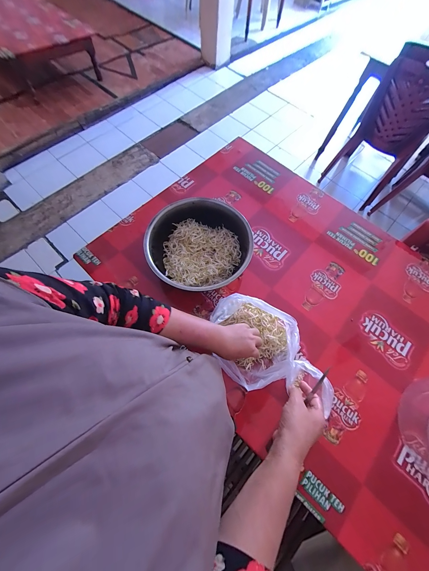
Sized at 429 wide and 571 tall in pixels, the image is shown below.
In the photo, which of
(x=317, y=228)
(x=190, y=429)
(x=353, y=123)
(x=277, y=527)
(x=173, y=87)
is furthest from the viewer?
(x=173, y=87)

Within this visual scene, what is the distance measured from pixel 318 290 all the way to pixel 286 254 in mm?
152

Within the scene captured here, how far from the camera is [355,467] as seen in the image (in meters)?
0.521

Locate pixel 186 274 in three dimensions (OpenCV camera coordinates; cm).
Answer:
(-8.0, -3.5, 64.8)

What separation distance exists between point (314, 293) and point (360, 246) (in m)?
0.257

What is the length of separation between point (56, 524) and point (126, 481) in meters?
0.047

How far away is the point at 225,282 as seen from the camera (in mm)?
559

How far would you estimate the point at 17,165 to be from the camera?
187.2 centimetres

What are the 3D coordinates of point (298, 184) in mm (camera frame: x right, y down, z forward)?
(321, -388, 825)

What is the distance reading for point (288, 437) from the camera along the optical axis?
34.0 cm

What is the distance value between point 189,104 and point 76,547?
2.742 meters

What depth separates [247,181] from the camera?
2.723 ft

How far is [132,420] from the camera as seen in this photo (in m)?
0.205

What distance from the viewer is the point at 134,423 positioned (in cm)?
20.4

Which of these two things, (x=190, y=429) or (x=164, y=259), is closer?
(x=190, y=429)

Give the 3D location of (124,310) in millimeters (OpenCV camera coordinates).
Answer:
(-149, 40, 374)

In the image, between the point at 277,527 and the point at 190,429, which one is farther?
the point at 277,527

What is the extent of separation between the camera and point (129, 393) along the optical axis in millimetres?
219

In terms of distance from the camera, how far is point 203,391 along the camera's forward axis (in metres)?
0.329

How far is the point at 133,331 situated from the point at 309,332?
1.687 ft

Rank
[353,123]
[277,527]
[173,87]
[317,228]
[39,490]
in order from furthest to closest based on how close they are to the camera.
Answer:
1. [173,87]
2. [353,123]
3. [317,228]
4. [277,527]
5. [39,490]

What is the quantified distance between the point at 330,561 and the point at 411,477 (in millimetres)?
469
